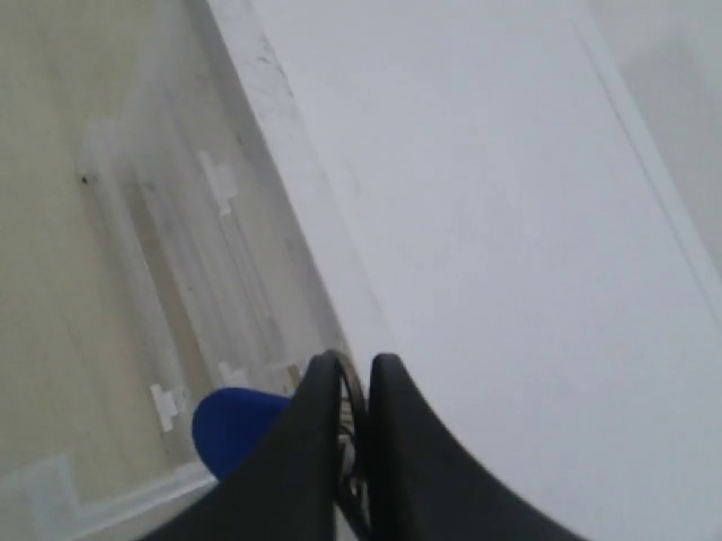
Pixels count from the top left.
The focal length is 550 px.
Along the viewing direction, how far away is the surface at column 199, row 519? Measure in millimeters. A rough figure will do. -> The surface at column 199, row 519 sits about 62 millimetres away.
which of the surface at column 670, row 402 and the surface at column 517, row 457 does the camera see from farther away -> Looks like the surface at column 670, row 402.
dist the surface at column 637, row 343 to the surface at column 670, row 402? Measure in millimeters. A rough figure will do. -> Just about 32 millimetres.
